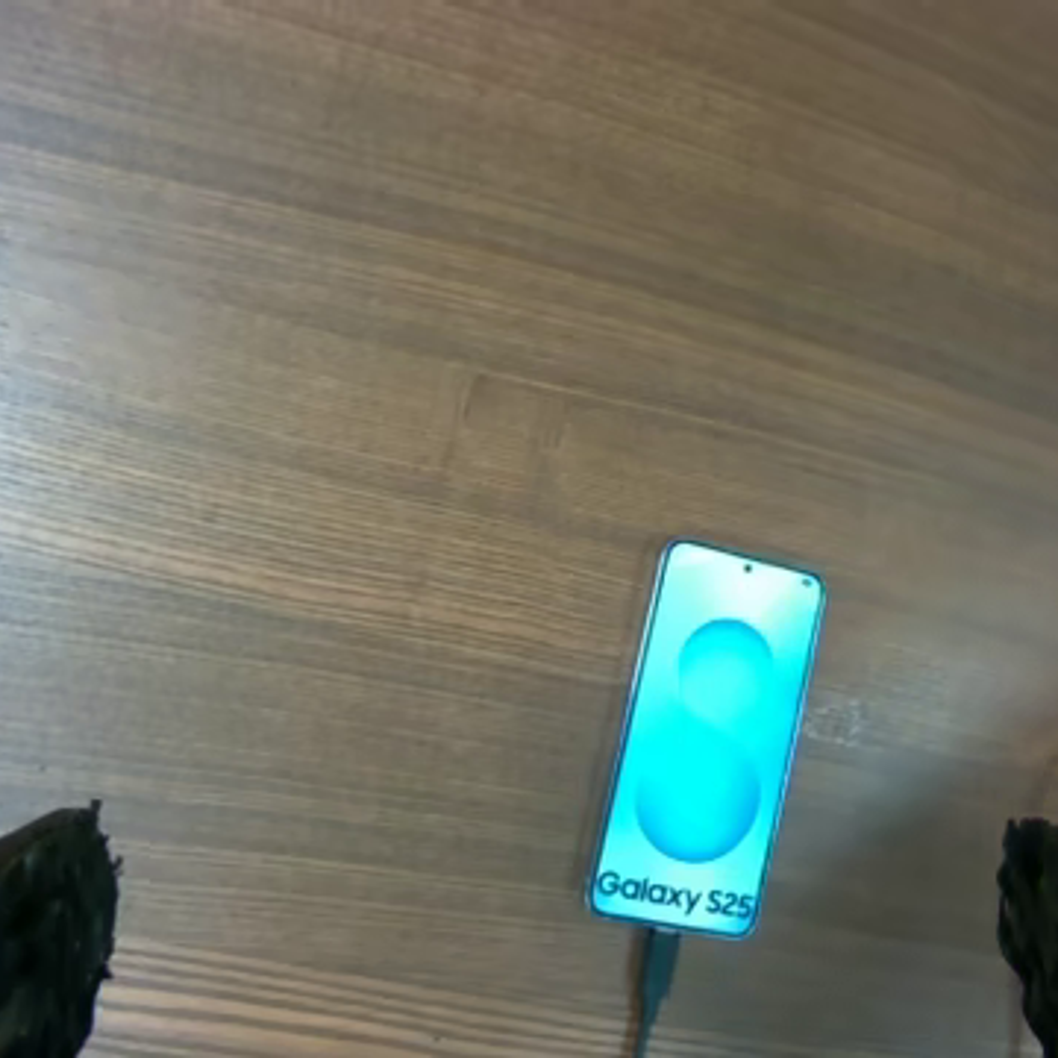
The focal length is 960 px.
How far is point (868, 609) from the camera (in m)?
0.401
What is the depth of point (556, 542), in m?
0.367
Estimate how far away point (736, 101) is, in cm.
39.7
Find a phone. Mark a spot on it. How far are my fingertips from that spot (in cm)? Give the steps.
Where the fingertips would meet: at (565, 868), depth: about 9.5 cm
Phone: at (733, 618), depth: about 37.5 cm
Ahead = object depth - fingertip depth = 37.5 - 9.5 = 28.0 cm
Right of the fingertips: about 6.3 cm
Down from the fingertips: about 0.0 cm
Distance = sqrt(ahead^2 + right^2 + down^2) = sqrt(28.0^2 + 6.3^2 + 0.0^2) = 28.7 cm
